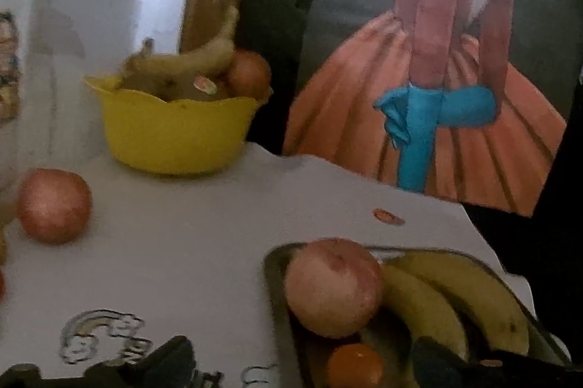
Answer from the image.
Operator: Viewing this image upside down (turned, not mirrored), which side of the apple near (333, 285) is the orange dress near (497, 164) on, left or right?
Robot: left
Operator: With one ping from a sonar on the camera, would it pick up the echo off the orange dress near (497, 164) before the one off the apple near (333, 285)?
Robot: no
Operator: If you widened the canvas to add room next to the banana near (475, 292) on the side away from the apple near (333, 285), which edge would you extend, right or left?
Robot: right
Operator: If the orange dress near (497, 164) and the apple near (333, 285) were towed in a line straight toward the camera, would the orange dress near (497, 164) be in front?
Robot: no
